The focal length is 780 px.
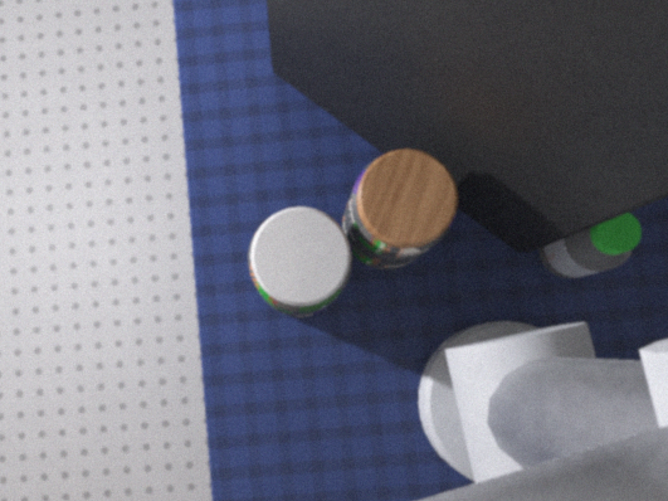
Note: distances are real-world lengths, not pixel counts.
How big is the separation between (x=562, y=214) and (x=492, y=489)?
330 mm

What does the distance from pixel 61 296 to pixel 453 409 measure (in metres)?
0.945

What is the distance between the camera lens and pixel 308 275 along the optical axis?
53.8cm

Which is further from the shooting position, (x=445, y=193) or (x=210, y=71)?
(x=210, y=71)

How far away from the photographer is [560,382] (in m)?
0.418

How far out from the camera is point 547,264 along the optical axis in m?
0.664

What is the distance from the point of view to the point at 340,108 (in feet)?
2.122

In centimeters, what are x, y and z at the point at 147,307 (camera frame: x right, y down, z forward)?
(-33.2, 10.2, 136.9)

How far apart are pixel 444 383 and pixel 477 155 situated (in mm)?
186

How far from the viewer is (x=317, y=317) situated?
2.155 ft

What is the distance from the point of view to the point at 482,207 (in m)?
0.629

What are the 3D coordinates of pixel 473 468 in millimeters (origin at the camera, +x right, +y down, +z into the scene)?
(96, 151, 556)

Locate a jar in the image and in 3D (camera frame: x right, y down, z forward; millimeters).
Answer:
[399,208], at (43, -28, 534)

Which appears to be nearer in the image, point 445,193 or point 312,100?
point 445,193

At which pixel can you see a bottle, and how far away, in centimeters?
(593, 248), 58.8 centimeters

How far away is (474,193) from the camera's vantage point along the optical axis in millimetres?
611

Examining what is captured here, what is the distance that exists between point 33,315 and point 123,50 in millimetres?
516

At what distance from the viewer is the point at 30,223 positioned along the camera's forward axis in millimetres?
1376
